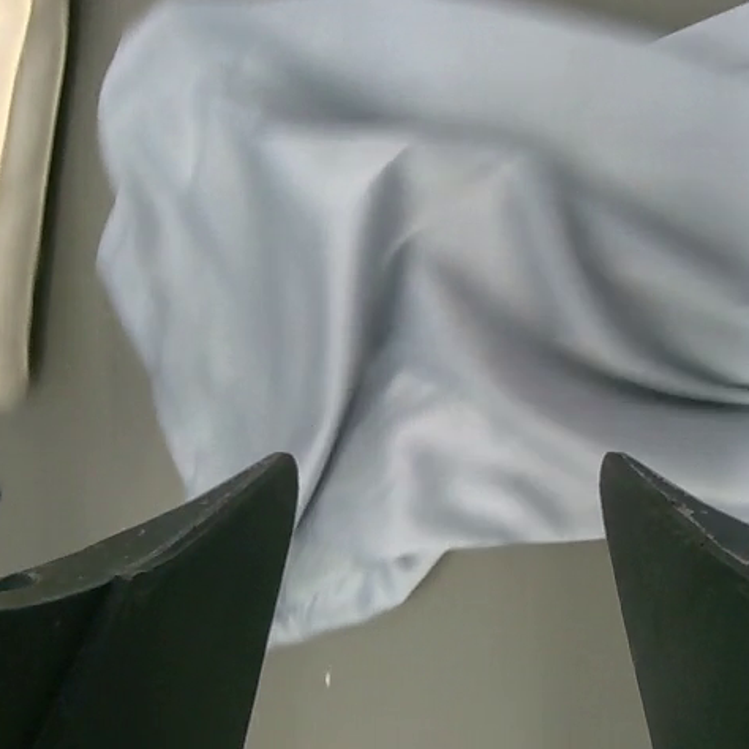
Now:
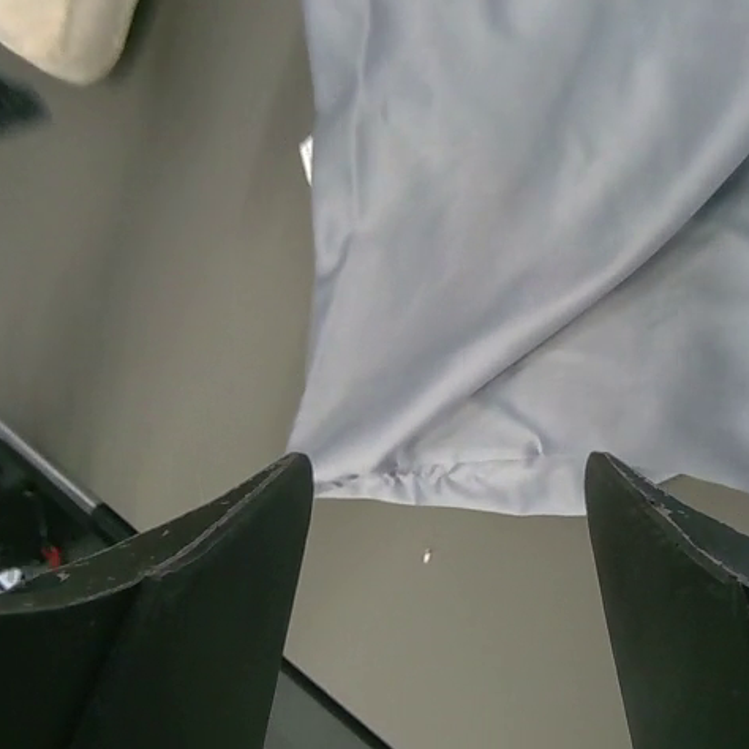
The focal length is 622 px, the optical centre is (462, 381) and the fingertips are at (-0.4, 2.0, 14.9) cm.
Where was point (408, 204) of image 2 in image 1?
[222, 418]
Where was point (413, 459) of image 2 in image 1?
[286, 602]
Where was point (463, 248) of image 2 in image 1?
[260, 435]
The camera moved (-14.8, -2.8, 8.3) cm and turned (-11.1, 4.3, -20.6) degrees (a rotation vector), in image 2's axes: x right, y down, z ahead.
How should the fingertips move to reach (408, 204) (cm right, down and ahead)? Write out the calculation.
Match in image 1: (222, 418)
Lens distortion: small
Corrected for the turn = (222, 418) rotated by (11.1, -4.3, 20.6) degrees = (186, 198)
Parallax in x = 186 − 408 = -222 px
Pixels from centre = 186 − 462 = -276 px
Depth = (focal length × move right − pixels from centre × move ahead) ÷ parallax = (622 × (-14.8) − (-276) × 8.3) ÷ (-222) = (-9205.6 − (-2290.8)) ÷ (-222) = -6914.8 ÷ (-222) = 31.1 cm
Right of the camera = (x − centre x) × depth ÷ focal length = (408 − 462) × 31.1 ÷ 622 = -2.7 cm
Down from the camera = (y − centre y) × depth ÷ focal length = (204 − 381) × 31.1 ÷ 622 = -8.8 cm
Offset = (right, down, depth) − fingertips = (-2.7, -8.8, 31.1) − (-0.4, 2.0, 14.9) = (-2.3, -10.8, 16.2) cm
If I closed now, would that point be between the fingertips? no
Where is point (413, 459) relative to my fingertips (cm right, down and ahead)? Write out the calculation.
Match in image 1: (286, 602)
Lens distortion: small
Corrected for the turn = (286, 602) rotated by (11.1, -4.3, 20.6) degrees = (198, 398)
Parallax in x = 198 − 413 = -215 px
Pixels from centre = 198 − 462 = -264 px
Depth = (focal length × move right − pixels from centre × move ahead) ÷ parallax = (622 × (-14.8) − (-264) × 8.3) ÷ (-215) = (-9205.6 − (-2191.2)) ÷ (-215) = -7014.4 ÷ (-215) = 32.6 cm
Right of the camera = (x − centre x) × depth ÷ focal length = (413 − 462) × 32.6 ÷ 622 = -2.6 cm
Down from the camera = (y − centre y) × depth ÷ focal length = (459 − 381) × 32.6 ÷ 622 = 4.1 cm
Offset = (right, down, depth) − fingertips = (-2.6, 4.1, 32.6) − (-0.4, 2.0, 14.9) = (-2.2, 2.1, 17.7) cm
If I closed now, would that point be between the fingertips? no
